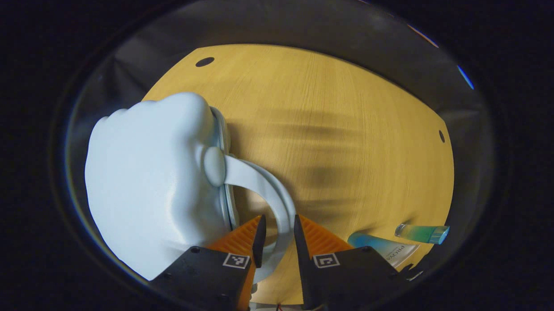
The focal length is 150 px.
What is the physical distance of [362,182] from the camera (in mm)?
207

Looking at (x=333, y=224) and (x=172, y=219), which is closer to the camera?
(x=172, y=219)

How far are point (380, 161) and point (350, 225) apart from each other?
0.144 m

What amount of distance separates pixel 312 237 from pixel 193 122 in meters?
0.135

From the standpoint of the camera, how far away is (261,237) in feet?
0.323

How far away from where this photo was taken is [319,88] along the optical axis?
0.812ft

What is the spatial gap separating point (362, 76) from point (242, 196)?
41.4cm

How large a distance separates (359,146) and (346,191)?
9.1 cm

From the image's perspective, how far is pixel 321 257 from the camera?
0.058m

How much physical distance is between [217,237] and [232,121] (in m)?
0.189

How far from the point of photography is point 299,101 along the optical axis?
0.775ft

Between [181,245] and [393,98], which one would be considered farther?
[393,98]

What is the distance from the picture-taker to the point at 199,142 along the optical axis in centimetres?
9.5

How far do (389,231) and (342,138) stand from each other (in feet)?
0.799

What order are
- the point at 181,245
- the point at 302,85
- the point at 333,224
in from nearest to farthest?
1. the point at 181,245
2. the point at 333,224
3. the point at 302,85

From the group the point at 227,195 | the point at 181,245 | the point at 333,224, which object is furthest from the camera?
the point at 333,224

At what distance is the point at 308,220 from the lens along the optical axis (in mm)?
123

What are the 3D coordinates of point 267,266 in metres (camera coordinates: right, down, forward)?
(-0.012, 0.149, 0.120)

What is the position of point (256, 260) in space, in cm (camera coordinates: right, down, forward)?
(-1.4, 8.0, 7.1)

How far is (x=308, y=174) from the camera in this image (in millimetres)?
205

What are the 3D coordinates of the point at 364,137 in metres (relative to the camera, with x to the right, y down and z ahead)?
(0.159, -0.039, 0.227)

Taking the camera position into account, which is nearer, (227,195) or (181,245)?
(181,245)

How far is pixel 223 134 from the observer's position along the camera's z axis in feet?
0.424
